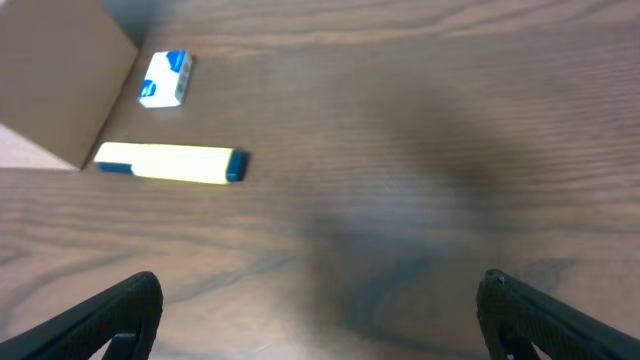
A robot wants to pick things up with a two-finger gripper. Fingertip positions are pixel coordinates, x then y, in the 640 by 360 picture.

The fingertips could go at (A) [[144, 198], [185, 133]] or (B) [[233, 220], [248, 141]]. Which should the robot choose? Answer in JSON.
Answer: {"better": "A", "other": "off_balance"}

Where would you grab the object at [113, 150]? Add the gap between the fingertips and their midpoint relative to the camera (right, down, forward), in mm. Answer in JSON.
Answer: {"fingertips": [[160, 193], [180, 140]], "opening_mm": 46, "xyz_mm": [-110, -9, 244]}

